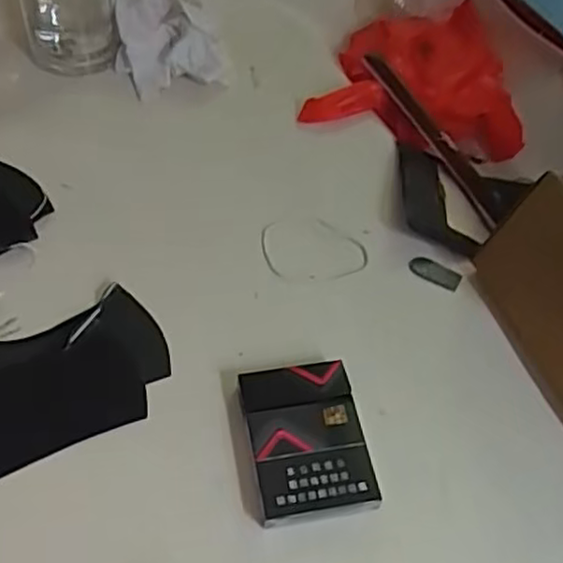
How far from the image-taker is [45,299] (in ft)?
1.52

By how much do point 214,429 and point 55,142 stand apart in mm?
268

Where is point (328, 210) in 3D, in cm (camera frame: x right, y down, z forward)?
(3.6, -5.3, 53.4)

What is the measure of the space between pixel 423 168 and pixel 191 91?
8.48 inches

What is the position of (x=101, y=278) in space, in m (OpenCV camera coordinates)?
(-0.120, -0.002, 0.477)

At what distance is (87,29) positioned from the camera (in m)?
0.65

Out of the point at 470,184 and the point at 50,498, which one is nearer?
the point at 50,498

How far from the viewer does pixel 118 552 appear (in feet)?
1.21

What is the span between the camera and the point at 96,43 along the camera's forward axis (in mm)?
634

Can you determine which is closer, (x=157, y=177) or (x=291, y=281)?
(x=291, y=281)

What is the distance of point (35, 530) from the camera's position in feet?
1.23

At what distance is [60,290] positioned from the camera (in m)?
0.47

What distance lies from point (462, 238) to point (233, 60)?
0.27 m

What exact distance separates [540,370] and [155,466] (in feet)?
0.81

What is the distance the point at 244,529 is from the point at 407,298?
204 mm

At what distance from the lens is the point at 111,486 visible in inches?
15.31

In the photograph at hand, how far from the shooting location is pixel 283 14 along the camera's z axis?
2.289 ft

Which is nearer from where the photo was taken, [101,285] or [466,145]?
[101,285]

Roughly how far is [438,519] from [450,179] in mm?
305

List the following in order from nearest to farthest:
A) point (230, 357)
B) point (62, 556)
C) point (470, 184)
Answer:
point (62, 556), point (230, 357), point (470, 184)

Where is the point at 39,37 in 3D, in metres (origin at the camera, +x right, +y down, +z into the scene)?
(-0.215, -0.217, 0.643)

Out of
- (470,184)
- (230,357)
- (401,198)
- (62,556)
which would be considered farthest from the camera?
(470,184)

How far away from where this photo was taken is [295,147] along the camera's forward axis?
58.0cm
